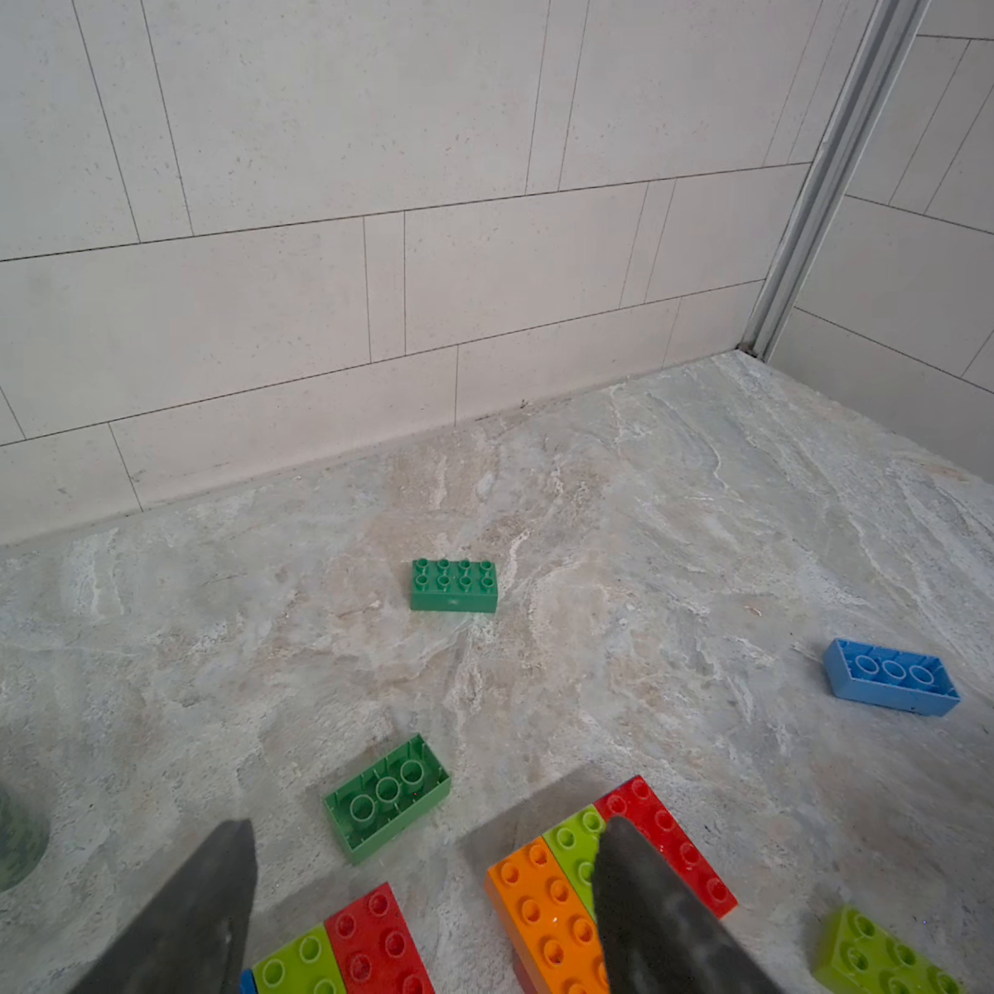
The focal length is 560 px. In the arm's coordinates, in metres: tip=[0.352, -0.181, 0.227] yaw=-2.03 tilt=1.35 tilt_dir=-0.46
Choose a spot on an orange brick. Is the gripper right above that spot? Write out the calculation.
Orange brick: at (538, 905)
Going straight down, the gripper lands: below the picture
Gap right in the picture ≈ 0.051 m
Gap up in the picture ≈ 0.045 m
Picture right, in the arm's axes = (cos(yaw), sin(yaw)) = (cos(-2.03), sin(-2.03)) = (-0.443, -0.896)
Picture up, in the arm's axes = (-sin(yaw), cos(yaw)) = (0.896, -0.443)
Move = gap right × picture right + gap up × picture up = 0.051 × (-0.443, -0.896) + 0.045 × (0.896, -0.443) = (0.018, -0.066) m
New position = tip + move = (0.352, -0.181) + (0.018, -0.066) = (0.370, -0.247) m
Distance to move = √(0.018² + (-0.066)²) = 0.068 m
Lined up (within 0.02 m)? 0.068 ≥ 0.02, so no
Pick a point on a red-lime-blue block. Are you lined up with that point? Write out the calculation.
Red-lime-blue block: at (373, 943)
Going straight down, the gripper lands: below the picture
Gap right in the picture ≈ -0.020 m
Gap up in the picture ≈ 0.032 m
Picture right, in the arm's axes = (cos(yaw), sin(yaw)) = (cos(-2.03), sin(-2.03)) = (-0.443, -0.896)
Picture up, in the arm's axes = (-sin(yaw), cos(yaw)) = (0.896, -0.443)
Move = gap right × picture right + gap up × picture up = -0.020 × (-0.443, -0.896) + 0.032 × (0.896, -0.443) = (0.038, 0.004) m
New position = tip + move = (0.352, -0.181) + (0.038, 0.004) = (0.390, -0.177) m
Distance to move = √(0.038² + 0.004²) = 0.038 m
Lined up (within 0.02 m)? 0.038 ≥ 0.02, so no
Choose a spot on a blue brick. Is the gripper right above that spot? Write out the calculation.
Blue brick: at (875, 674)
Going straight down, the gripper lands: below the picture
Gap right in the picture ≈ 0.290 m
Gap up in the picture ≈ 0.174 m
Picture right, in the arm's axes = (cos(yaw), sin(yaw)) = (cos(-2.03), sin(-2.03)) = (-0.443, -0.896)
Picture up, in the arm's axes = (-sin(yaw), cos(yaw)) = (0.896, -0.443)
Move = gap right × picture right + gap up × picture up = 0.290 × (-0.443, -0.896) + 0.174 × (0.896, -0.443) = (0.027, -0.337) m
New position = tip + move = (0.352, -0.181) + (0.027, -0.337) = (0.379, -0.518) m
Distance to move = √(0.027² + (-0.337)²) = 0.338 m
Lined up (within 0.02 m)? 0.338 ≥ 0.02, so no
